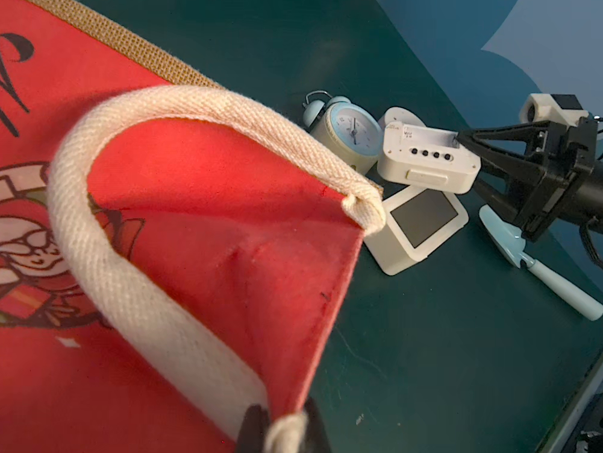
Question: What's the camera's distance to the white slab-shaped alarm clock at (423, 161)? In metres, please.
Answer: 0.381 metres

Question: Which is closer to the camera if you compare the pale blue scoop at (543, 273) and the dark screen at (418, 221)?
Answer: the dark screen

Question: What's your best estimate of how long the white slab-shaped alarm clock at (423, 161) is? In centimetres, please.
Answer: 9.0 centimetres

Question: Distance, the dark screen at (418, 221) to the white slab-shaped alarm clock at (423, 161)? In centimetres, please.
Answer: 9.9 centimetres

